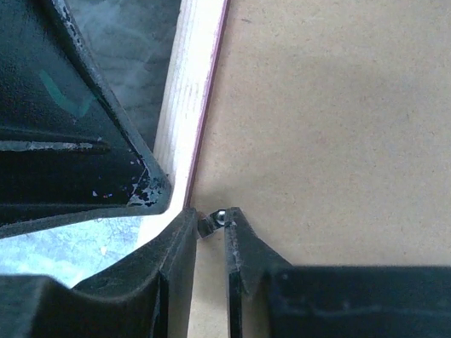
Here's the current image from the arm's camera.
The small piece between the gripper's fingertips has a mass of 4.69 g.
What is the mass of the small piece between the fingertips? 4.69 g
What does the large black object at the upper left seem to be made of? It seems to be made of black plastic or painted metal.
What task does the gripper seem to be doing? gripping or picking up a small part
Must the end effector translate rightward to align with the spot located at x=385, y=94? yes
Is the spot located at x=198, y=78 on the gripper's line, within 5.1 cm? yes
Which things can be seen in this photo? gripper fingers, a small metallic piece, a black object, a light strip, a tan surface
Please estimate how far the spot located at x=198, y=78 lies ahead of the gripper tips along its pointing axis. 3.7 cm
